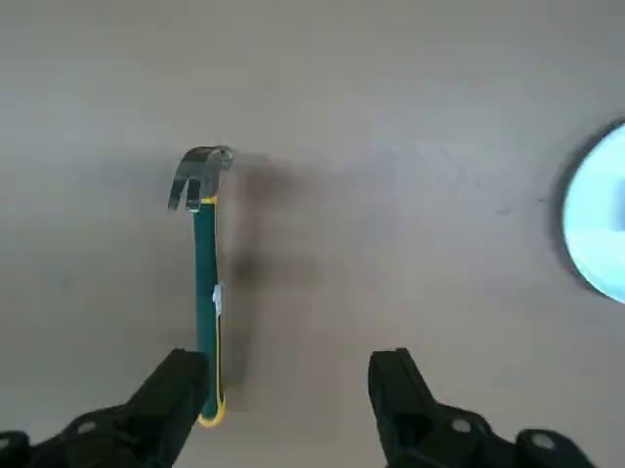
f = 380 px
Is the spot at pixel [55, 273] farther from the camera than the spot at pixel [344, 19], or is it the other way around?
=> the spot at pixel [55, 273]
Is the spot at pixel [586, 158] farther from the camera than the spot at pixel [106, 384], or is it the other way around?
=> the spot at pixel [106, 384]
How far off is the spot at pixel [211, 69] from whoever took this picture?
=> approx. 0.356 m
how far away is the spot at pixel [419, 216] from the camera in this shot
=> approx. 0.371 m
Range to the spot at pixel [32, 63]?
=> approx. 0.364 m
